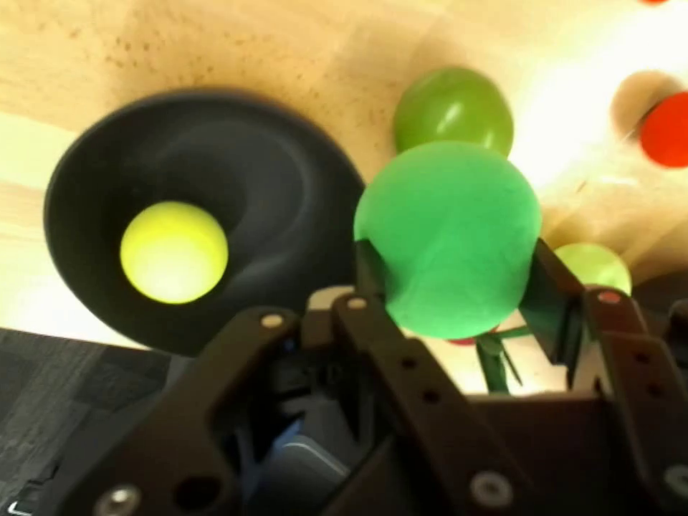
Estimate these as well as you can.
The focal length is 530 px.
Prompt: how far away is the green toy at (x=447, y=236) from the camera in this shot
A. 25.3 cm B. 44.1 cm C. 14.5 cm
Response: C

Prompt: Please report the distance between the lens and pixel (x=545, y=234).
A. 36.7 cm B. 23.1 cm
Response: A

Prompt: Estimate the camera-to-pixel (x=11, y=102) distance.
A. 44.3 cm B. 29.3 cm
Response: B

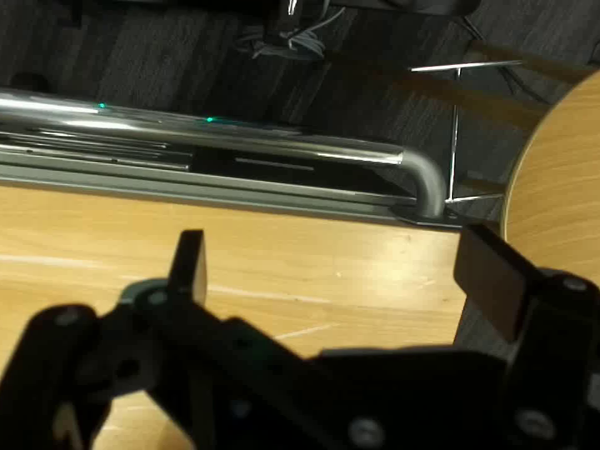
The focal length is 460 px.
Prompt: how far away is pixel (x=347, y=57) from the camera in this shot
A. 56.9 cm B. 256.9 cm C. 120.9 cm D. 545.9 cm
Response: C

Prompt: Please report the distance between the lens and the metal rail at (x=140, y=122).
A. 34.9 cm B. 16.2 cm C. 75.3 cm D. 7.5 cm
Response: A

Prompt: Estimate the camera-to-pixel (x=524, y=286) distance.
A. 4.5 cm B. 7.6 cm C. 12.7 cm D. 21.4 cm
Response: C

